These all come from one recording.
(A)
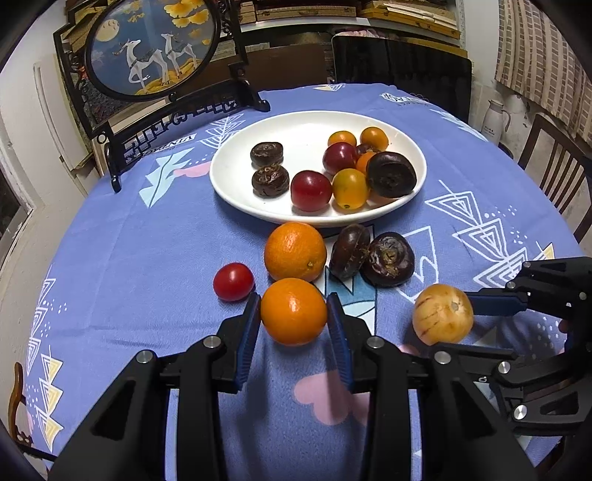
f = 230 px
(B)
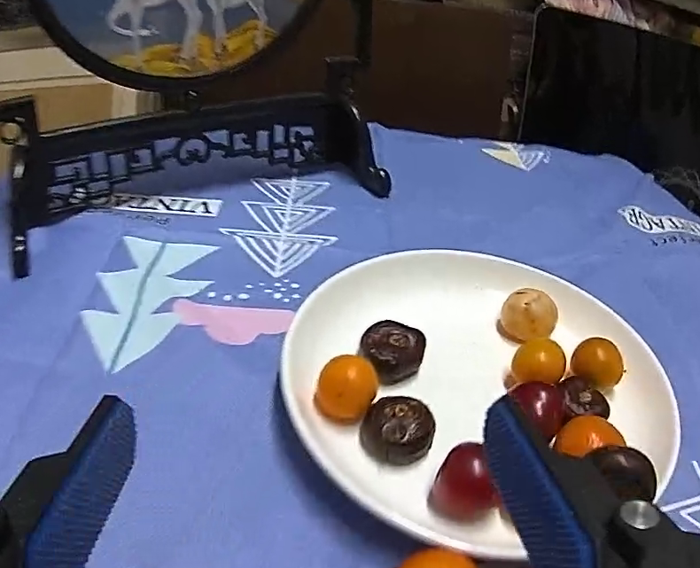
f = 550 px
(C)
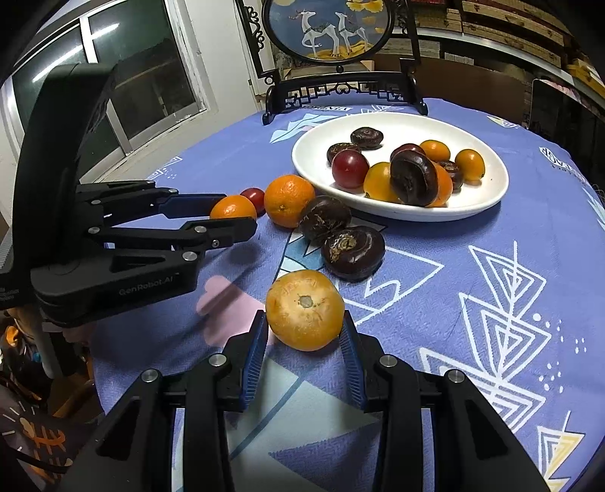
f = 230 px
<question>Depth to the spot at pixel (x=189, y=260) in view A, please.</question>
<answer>~204mm</answer>
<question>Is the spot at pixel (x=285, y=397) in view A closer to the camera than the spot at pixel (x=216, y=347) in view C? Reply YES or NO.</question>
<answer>YES</answer>
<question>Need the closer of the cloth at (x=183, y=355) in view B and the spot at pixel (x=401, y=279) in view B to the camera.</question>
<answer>the cloth at (x=183, y=355) in view B</answer>
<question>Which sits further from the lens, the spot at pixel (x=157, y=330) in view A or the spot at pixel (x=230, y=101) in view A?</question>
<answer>the spot at pixel (x=230, y=101) in view A</answer>
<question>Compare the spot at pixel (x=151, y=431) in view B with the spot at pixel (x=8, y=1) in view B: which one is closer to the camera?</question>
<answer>the spot at pixel (x=151, y=431) in view B</answer>
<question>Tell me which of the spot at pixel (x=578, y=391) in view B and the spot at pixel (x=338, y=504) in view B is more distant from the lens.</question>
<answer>the spot at pixel (x=578, y=391) in view B</answer>
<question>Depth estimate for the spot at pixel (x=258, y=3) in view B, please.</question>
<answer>~470mm</answer>
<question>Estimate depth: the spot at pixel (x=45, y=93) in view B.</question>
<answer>~1146mm</answer>
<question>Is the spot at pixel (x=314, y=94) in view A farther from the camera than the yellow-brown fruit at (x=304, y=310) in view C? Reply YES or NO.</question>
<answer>YES</answer>
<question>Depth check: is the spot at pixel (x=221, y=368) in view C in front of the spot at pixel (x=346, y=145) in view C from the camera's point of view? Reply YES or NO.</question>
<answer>YES</answer>
